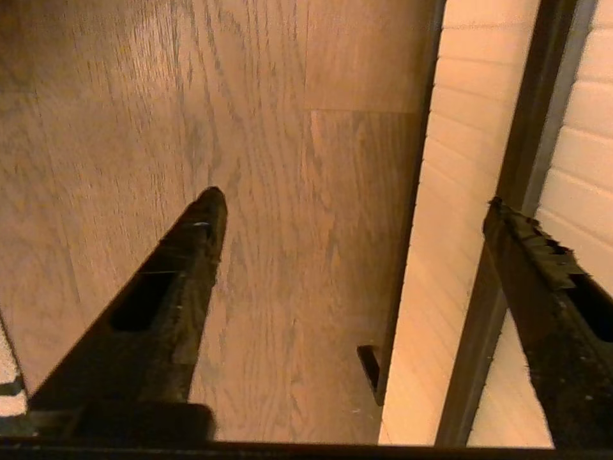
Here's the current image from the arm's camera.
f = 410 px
(1) Straight-line distance, the point at 566,94 to the point at 85,46?
a. 391 mm b. 1832 mm c. 846 mm
Solution: a. 391 mm
(2) Identify whichever of the point at 237,418 and the point at 566,94 lies farther from the camera.
a. the point at 566,94 b. the point at 237,418
Solution: b. the point at 237,418
(3) What depth does the camera see the point at 85,46 at?
a. 218 mm b. 125 mm c. 381 mm d. 664 mm
Solution: c. 381 mm
(4) Is it the case that the point at 320,215 lies farther from the camera than the point at 369,434?
a. No b. Yes
Solution: a. No
